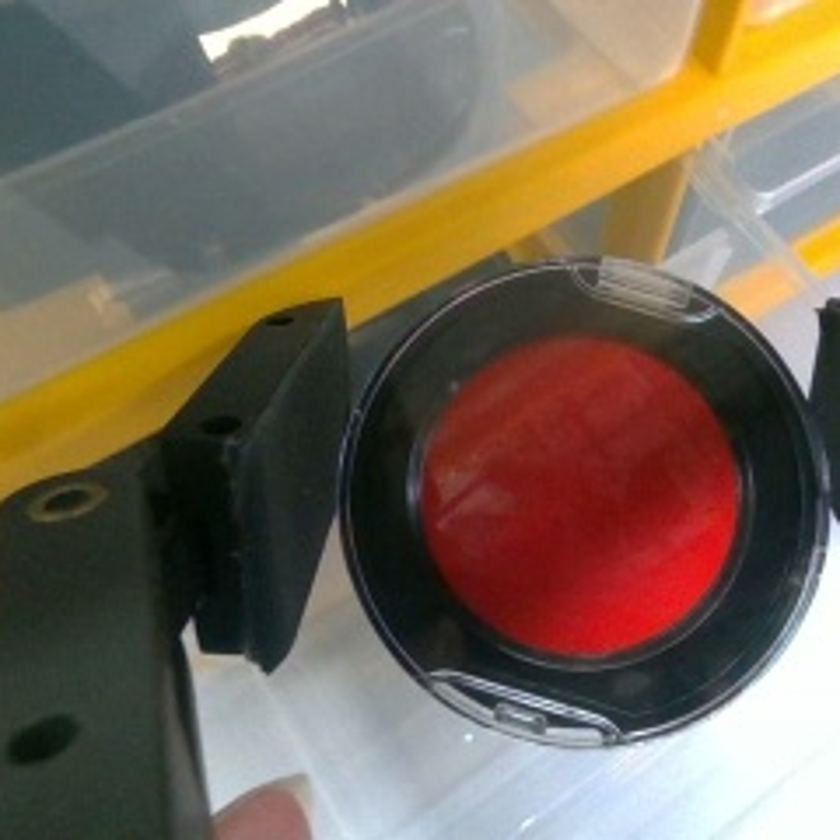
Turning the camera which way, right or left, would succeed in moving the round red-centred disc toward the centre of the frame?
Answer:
right
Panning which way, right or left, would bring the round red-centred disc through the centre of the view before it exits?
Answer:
right
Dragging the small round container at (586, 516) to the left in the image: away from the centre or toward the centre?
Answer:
toward the centre
